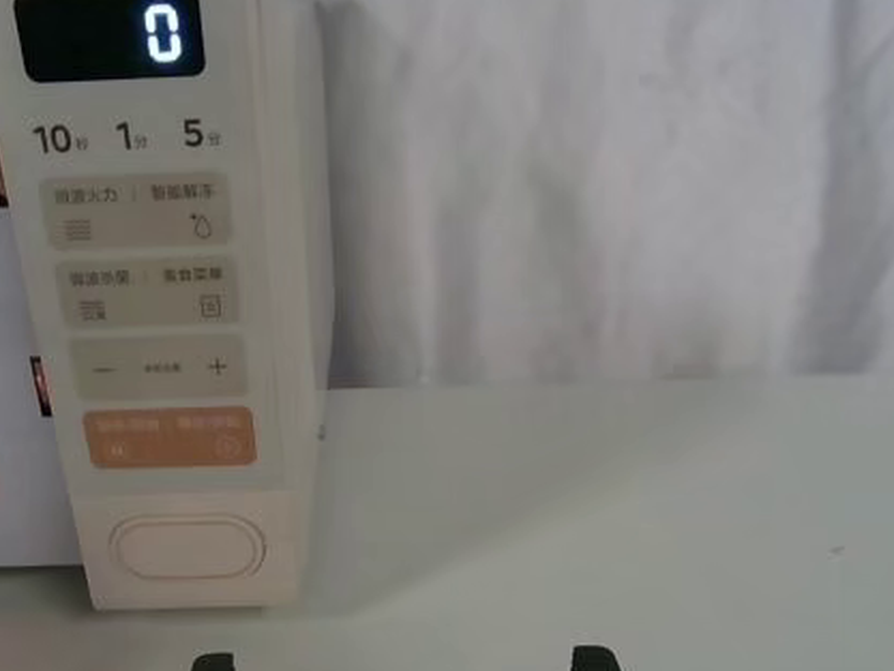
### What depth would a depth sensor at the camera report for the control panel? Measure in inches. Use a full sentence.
The range from the camera to the control panel is 10.3in.

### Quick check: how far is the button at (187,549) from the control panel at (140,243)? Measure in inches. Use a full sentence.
The segment joining the button and the control panel has a length of 4.5in.

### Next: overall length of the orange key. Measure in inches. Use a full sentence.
The real-world length of the orange key comes to approximately 2.3in.

